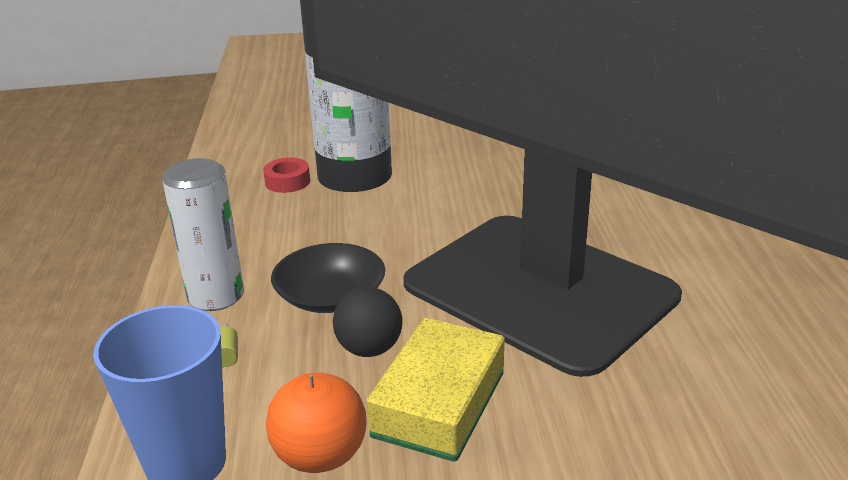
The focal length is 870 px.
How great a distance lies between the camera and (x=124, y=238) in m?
2.516

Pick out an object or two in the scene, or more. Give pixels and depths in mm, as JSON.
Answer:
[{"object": "can", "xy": [204, 233], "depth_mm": 754}]

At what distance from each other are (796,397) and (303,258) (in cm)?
44.9

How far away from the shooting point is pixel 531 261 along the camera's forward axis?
2.676 feet

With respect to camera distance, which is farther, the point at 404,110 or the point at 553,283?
the point at 404,110

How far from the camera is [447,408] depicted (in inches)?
24.62

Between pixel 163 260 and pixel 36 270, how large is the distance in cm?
170.4

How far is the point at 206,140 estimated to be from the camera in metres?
1.122

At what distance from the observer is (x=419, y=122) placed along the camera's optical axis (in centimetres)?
115.4

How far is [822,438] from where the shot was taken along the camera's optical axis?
64.4 cm

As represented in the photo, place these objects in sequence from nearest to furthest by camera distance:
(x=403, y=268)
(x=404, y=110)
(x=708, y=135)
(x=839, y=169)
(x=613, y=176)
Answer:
(x=839, y=169) → (x=708, y=135) → (x=613, y=176) → (x=403, y=268) → (x=404, y=110)

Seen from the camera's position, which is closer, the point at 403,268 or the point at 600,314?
the point at 600,314

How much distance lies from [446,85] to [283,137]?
0.394 m

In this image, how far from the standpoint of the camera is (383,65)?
0.832 m

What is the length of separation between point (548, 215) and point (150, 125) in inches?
106.49

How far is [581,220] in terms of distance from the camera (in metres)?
0.771

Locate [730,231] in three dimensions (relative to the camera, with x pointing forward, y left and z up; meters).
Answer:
(0.897, -0.316, 0.009)

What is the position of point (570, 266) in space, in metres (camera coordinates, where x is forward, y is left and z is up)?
(0.786, -0.132, -0.024)
